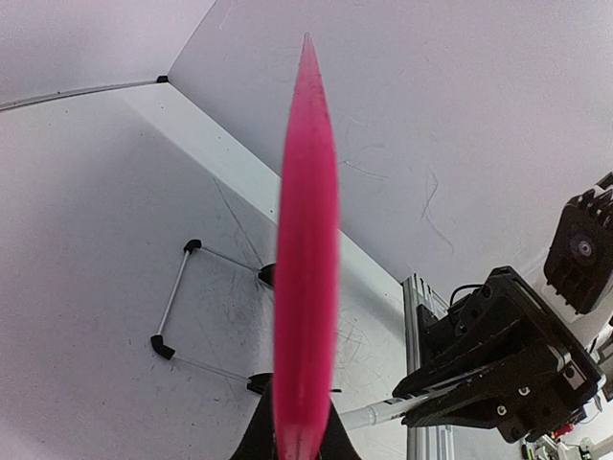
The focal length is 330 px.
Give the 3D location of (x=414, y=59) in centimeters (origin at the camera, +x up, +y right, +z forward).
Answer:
(32.1, 22.7, 55.6)

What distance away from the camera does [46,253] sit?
0.24m

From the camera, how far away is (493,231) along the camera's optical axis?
2.140 feet

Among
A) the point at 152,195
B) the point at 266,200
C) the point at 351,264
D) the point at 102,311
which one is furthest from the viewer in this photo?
the point at 351,264

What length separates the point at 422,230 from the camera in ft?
2.27

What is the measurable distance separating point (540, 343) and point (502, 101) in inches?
23.41

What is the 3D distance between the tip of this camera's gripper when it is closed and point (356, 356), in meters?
0.39

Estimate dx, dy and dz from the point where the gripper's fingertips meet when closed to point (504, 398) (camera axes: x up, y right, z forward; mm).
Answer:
(-40, 109, 38)

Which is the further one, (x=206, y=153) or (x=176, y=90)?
(x=176, y=90)

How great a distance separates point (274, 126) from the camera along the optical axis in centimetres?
67.5

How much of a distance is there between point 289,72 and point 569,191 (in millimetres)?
682

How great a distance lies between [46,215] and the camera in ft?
0.86

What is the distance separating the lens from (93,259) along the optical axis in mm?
275

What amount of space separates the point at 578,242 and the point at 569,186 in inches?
26.59

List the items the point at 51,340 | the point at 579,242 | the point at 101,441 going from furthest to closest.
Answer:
the point at 51,340 > the point at 101,441 > the point at 579,242

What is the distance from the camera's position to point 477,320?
150 millimetres

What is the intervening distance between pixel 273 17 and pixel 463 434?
2.883ft

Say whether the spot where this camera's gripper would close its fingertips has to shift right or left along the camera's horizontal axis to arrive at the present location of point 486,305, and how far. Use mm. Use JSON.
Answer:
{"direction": "right", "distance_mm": 114}

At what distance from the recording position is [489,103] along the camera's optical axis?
21.64 inches

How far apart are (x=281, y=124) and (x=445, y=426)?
658mm

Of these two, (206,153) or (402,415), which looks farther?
(206,153)

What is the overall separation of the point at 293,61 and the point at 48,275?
0.58m

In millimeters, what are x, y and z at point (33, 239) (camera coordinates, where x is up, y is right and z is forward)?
(-14, -250, 237)

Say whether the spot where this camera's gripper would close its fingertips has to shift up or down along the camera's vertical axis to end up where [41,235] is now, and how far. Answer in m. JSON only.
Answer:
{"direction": "up", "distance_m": 0.041}

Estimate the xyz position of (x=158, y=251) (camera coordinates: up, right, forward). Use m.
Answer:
(-0.031, -0.156, 0.341)

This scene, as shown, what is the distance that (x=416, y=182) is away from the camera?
0.66 m

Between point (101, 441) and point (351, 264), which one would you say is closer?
point (101, 441)
